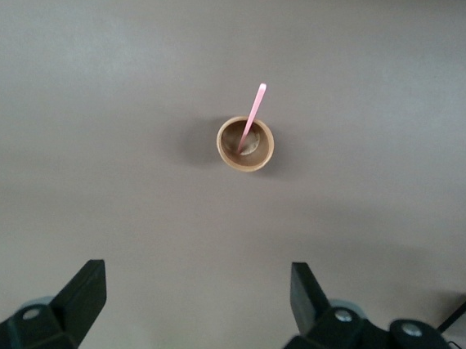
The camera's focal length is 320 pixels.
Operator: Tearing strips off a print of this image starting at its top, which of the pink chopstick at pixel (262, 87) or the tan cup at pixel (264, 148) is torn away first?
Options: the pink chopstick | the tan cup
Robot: the pink chopstick
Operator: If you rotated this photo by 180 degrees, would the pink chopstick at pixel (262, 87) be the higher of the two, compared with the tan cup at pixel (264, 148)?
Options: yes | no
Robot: no
